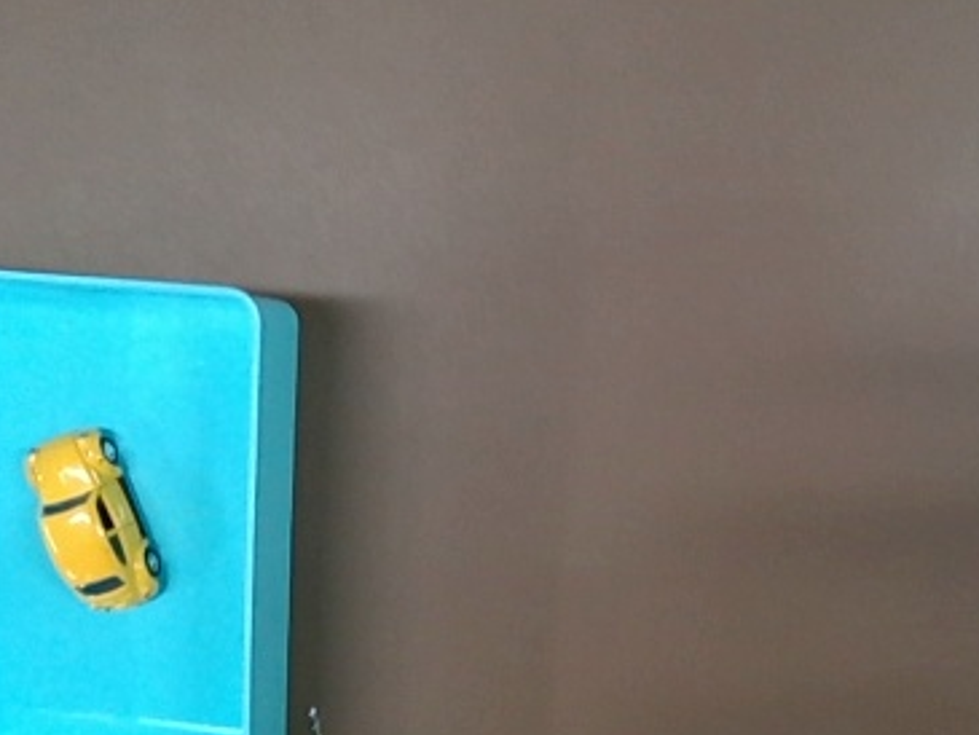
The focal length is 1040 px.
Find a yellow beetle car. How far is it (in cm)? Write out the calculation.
Location: (100, 548)
Opposite edges: (58, 437), (124, 607)
Apparent size = √((124 - 58)² + (607 - 437)²) = 182 px
True size ≈ 10.4 cm
Depth = focal length · true size / apparent size = 1040 · 10.4 / 182 = 59.4 cm
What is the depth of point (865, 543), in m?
0.611
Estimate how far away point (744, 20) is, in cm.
56.1
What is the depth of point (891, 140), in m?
0.572
